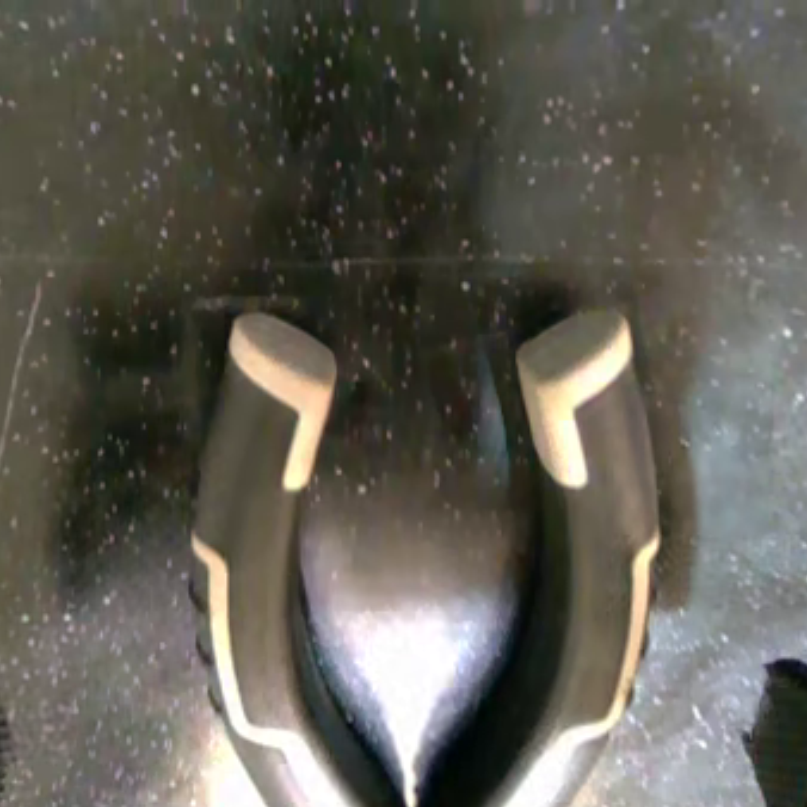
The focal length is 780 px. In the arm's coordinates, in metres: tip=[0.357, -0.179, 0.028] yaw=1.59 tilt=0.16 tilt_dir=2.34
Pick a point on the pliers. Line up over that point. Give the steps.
Pliers: pixel (512, 767)
Where the gripper would land: (356, 637)
Offset right in the picture ≈ 0.020 m
Offset up in the picture ≈ -0.011 m
Picture right, in the arm's axes = (cos(yaw), sin(yaw)) = (cos(1.59), sin(1.59)) = (-0.019, 1.000)
Picture up, in the arm's axes = (-sin(yaw), cos(yaw)) = (-1.000, -0.019)
Move = offset right · picture right + offset up · picture up = 0.020 · (-0.019, 1.000) + (-0.011) · (-1.000, -0.019) = (0.011, 0.020) m
Target = tip + move = (0.357, -0.179) + (0.011, 0.020) = (0.368, -0.159) m
Distance to move = √(0.011² + 0.020²) = 0.023 m
Lined up before moving (within 0.02 m)? 0.023 ≥ 0.02, so no
